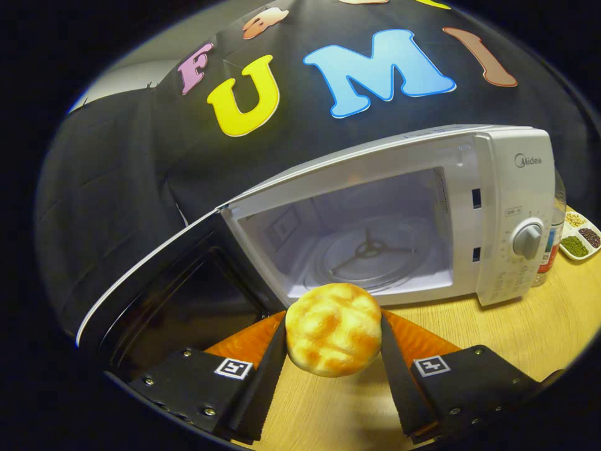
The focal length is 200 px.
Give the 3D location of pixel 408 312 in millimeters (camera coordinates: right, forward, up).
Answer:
(142, 226, -137)

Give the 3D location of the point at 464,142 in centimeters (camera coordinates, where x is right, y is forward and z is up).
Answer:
(12.3, 10.9, 7.8)

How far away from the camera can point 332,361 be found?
9.2 cm

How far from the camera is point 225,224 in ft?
0.85

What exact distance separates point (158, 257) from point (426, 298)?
1.019ft

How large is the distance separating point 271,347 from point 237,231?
19.9 cm

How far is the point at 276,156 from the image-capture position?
0.60 metres

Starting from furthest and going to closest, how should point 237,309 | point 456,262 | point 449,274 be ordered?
point 237,309 → point 449,274 → point 456,262

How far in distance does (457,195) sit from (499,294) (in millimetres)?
148

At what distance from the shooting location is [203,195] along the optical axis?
0.80 meters

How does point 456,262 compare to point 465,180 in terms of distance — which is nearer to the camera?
point 465,180

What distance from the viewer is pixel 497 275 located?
12.7 cm

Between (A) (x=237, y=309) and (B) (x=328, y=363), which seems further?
(A) (x=237, y=309)

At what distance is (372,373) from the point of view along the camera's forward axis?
17.1cm

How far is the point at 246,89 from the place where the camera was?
53.3 centimetres

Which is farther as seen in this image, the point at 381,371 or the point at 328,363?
the point at 381,371

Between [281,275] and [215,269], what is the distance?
4.42 inches

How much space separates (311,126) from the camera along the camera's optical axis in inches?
20.23

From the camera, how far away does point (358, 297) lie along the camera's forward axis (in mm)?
126

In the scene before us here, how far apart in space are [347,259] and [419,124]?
1.341 ft

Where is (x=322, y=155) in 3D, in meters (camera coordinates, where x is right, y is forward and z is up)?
(0.056, 0.545, 0.228)

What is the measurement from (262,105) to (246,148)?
6.79 inches

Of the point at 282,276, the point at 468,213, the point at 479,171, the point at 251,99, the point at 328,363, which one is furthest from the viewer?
the point at 251,99
